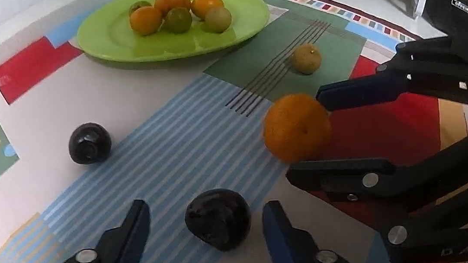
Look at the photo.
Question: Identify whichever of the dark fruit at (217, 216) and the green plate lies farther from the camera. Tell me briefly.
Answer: The green plate is the more distant one.

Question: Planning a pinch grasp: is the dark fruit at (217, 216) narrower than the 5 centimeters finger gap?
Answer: yes

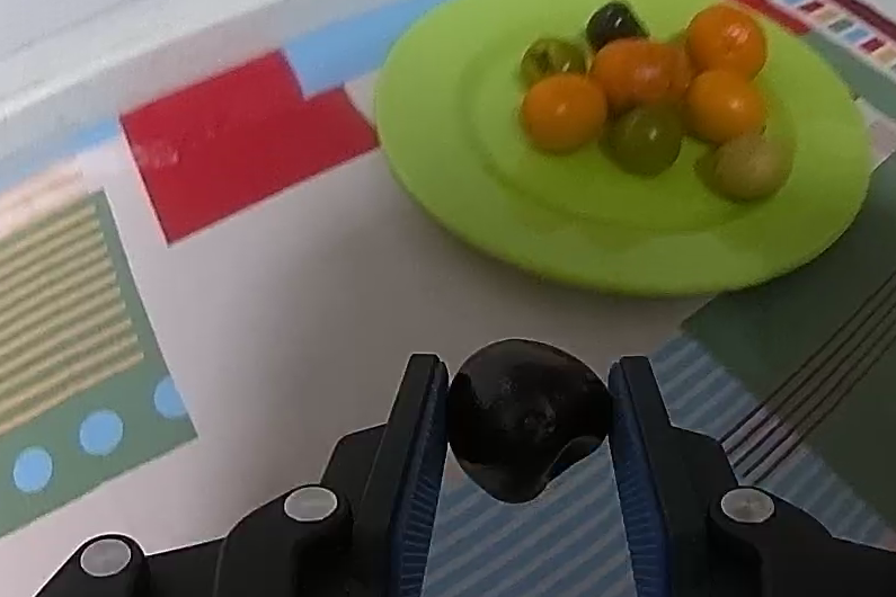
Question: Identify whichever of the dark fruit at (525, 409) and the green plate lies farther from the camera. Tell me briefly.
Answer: The green plate is the more distant one.

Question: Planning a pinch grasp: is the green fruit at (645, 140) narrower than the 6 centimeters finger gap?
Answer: yes

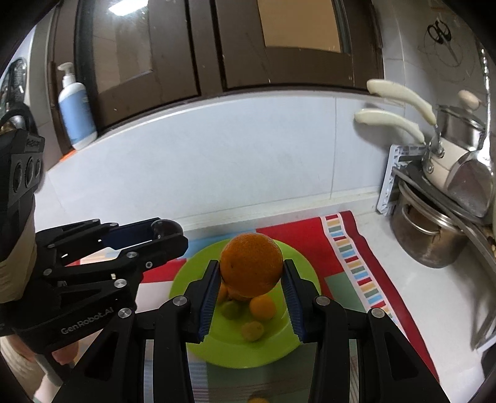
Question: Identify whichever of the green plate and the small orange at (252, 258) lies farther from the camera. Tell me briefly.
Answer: The green plate is the more distant one.

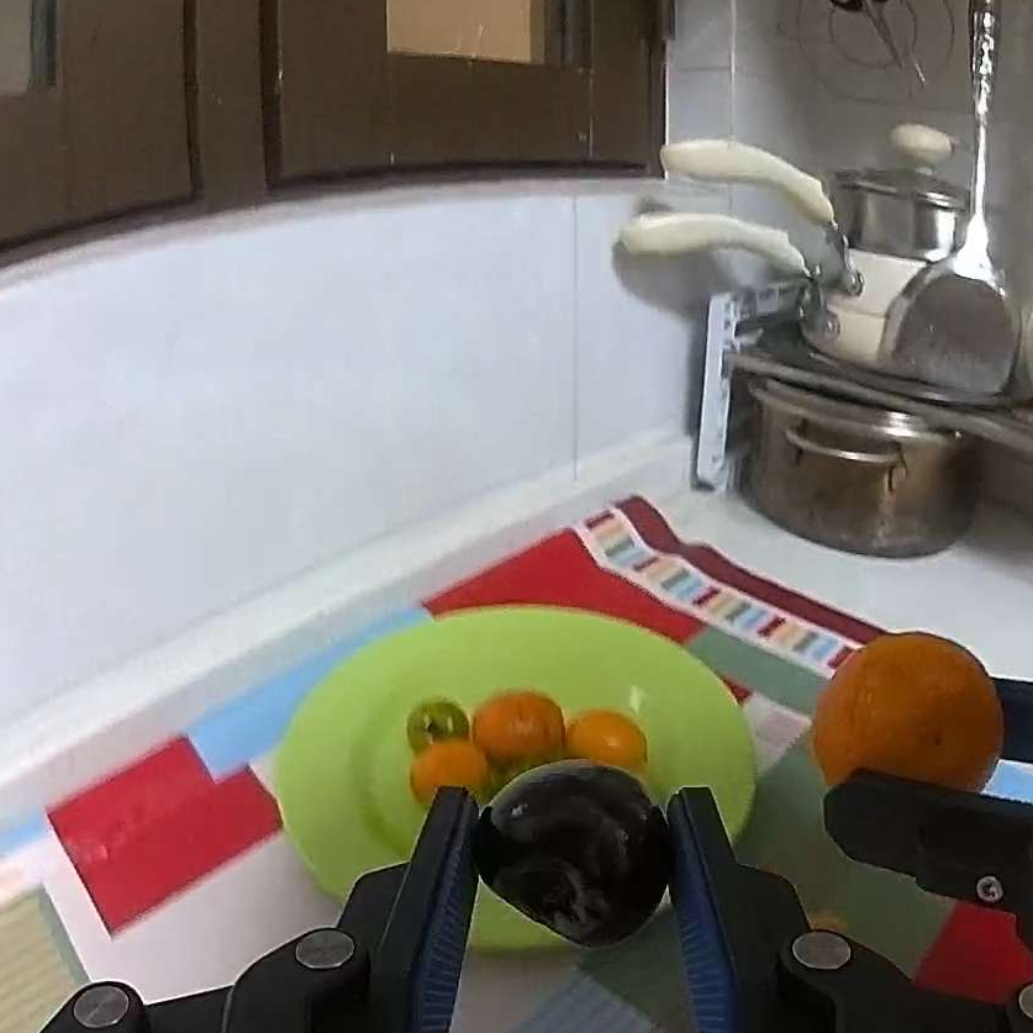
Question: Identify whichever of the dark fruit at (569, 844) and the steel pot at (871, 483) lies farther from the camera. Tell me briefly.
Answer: The steel pot is the more distant one.

